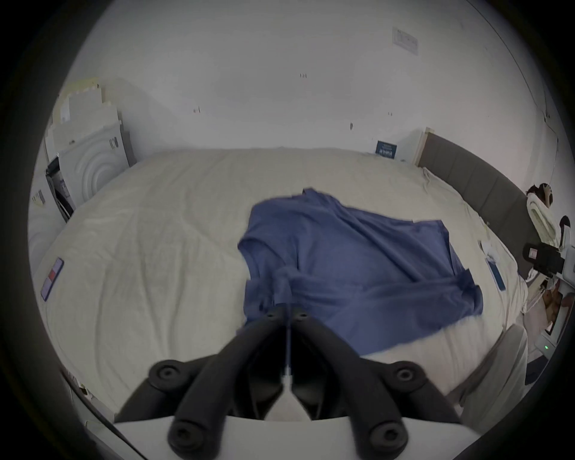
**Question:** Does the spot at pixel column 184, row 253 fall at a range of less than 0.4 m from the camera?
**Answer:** Yes.

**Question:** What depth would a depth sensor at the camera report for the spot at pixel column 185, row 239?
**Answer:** 0.332 m.

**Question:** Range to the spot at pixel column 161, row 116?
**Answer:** 0.756 m.

